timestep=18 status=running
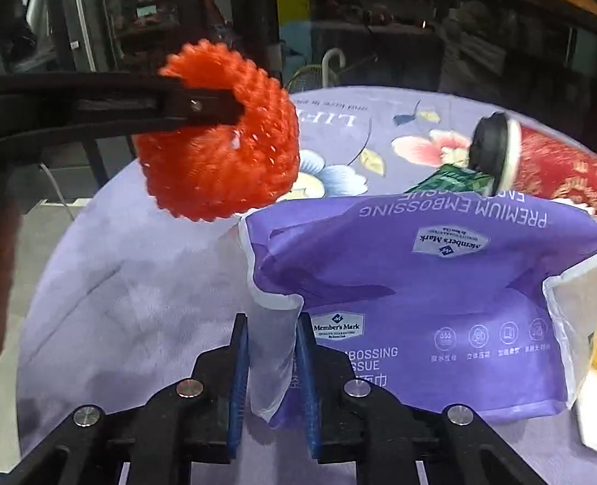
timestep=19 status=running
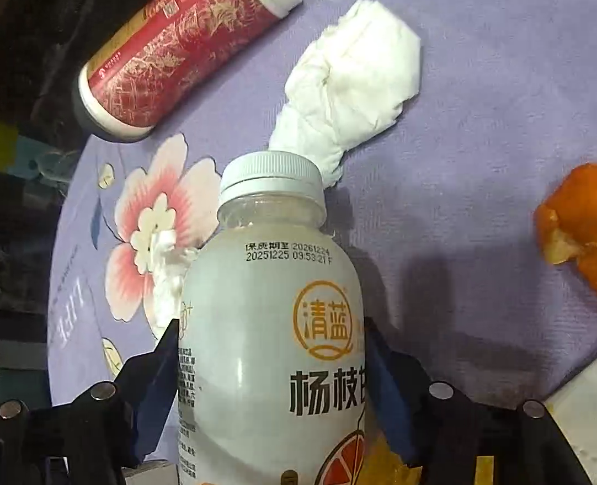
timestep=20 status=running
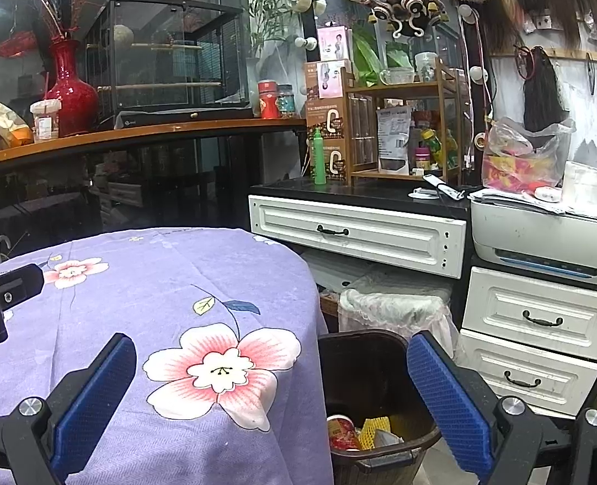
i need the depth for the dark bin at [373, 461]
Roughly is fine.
36 centimeters

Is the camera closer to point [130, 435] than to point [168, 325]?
yes

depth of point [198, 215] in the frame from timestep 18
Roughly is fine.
15 centimeters

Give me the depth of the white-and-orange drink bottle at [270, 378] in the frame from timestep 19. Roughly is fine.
8 centimeters

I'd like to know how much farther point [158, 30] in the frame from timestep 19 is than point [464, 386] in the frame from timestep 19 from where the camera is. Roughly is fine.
7 centimeters

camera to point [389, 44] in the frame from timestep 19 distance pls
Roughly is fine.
14 centimeters

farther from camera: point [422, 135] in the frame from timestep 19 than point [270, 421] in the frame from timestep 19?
yes

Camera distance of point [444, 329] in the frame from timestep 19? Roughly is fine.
12 centimeters

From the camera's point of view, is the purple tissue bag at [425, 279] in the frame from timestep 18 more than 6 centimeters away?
yes

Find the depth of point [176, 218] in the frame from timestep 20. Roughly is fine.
187 centimeters

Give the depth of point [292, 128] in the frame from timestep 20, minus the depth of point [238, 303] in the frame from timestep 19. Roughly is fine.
132 centimeters

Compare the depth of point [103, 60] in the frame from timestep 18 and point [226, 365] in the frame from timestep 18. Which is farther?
point [103, 60] in the frame from timestep 18

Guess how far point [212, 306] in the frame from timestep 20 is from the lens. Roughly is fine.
43 centimeters

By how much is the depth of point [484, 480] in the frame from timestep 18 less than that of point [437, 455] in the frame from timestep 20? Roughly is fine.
78 centimeters

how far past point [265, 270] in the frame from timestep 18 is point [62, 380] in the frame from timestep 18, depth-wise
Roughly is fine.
6 centimeters

